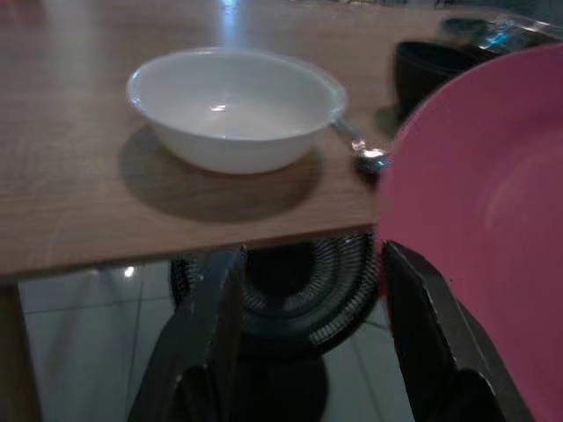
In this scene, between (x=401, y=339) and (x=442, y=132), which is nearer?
(x=401, y=339)

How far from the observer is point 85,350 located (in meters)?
0.813

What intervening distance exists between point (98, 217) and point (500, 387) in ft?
0.717

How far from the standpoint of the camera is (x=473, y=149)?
15.5 cm

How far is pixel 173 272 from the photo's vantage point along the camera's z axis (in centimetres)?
57.5

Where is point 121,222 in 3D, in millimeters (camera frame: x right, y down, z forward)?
(-98, 8, 218)

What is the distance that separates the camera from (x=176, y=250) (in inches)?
8.16

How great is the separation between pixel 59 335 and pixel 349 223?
85.5 cm

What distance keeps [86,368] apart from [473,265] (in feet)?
2.930

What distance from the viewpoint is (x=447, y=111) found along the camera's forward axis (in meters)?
0.152

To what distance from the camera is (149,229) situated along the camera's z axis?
0.217m

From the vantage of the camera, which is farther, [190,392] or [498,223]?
[498,223]

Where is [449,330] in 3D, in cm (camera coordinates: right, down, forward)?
(3.1, 2.3, 7.0)

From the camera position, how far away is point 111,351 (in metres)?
0.817

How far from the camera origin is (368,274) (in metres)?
0.569

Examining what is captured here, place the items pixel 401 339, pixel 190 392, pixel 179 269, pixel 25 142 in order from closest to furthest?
pixel 190 392 → pixel 401 339 → pixel 25 142 → pixel 179 269

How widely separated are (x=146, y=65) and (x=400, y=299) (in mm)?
260

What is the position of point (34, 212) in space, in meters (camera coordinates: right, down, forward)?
(-0.149, 0.001, 0.216)

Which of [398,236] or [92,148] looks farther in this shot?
[92,148]

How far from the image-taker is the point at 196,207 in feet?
0.772

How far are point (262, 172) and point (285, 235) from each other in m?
0.063

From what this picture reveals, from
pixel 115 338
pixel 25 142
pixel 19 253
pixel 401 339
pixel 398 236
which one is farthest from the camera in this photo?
pixel 115 338

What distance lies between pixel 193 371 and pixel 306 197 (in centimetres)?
19.5
